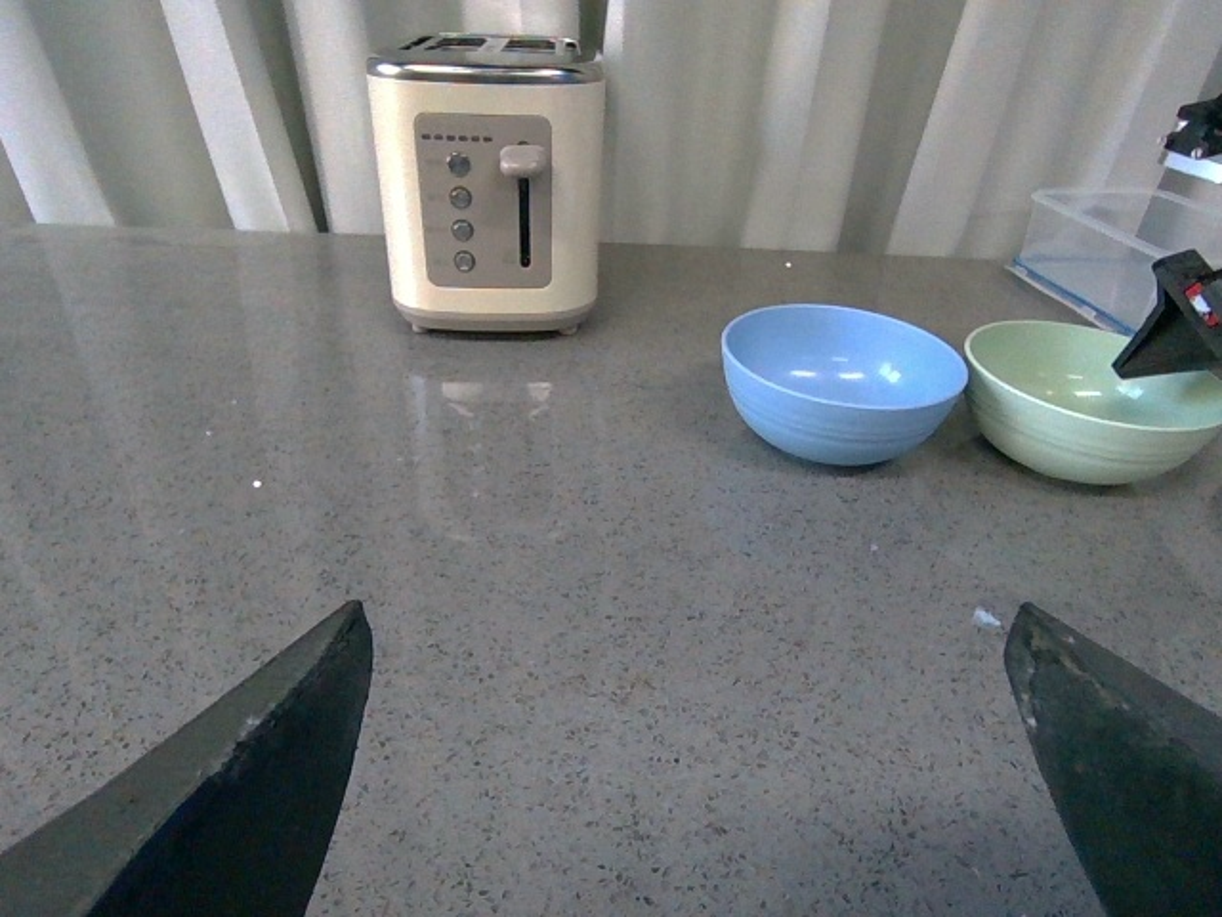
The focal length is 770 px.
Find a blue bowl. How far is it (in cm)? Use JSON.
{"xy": [842, 386], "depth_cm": 48.3}
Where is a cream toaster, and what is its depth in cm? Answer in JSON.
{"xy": [485, 119], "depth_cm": 46.7}
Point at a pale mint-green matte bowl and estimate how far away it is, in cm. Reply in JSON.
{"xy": [1083, 430], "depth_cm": 38.1}
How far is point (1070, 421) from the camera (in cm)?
38.1
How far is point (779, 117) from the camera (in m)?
0.71
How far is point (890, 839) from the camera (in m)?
0.24
